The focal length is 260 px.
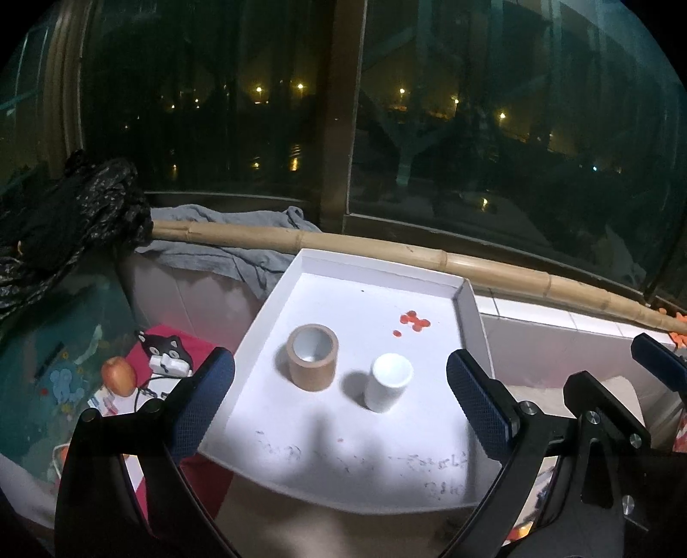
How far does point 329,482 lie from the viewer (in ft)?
0.58

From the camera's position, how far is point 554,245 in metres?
0.39

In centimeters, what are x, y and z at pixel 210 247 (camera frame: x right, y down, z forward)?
(-23.0, -6.0, 42.9)

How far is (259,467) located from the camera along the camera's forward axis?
7.18 inches

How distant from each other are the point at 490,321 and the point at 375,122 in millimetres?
359

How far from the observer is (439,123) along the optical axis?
13.21 inches

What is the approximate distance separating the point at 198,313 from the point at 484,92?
0.68m

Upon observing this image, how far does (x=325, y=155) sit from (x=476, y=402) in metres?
0.40

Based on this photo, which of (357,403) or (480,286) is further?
(480,286)

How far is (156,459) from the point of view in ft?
0.15

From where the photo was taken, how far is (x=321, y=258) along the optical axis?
0.39 meters

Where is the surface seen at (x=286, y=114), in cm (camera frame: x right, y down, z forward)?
(-9.5, -29.6, 39.5)

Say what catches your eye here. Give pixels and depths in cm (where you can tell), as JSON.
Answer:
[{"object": "bamboo pole", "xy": [429, 257], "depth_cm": 36.9}, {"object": "white tray", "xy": [470, 309], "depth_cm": 32.4}, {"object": "brown tape roll", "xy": [312, 362], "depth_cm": 22.5}, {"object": "apple", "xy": [118, 375]}, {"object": "white cylinder", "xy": [386, 388], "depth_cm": 20.1}]

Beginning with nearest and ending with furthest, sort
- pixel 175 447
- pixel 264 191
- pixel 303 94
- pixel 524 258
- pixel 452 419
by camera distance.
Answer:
1. pixel 175 447
2. pixel 452 419
3. pixel 303 94
4. pixel 524 258
5. pixel 264 191

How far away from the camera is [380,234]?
44.5 centimetres

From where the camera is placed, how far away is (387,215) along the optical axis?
17.20 inches

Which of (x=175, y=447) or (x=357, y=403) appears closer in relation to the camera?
(x=175, y=447)

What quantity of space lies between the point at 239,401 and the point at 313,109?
1.440 feet
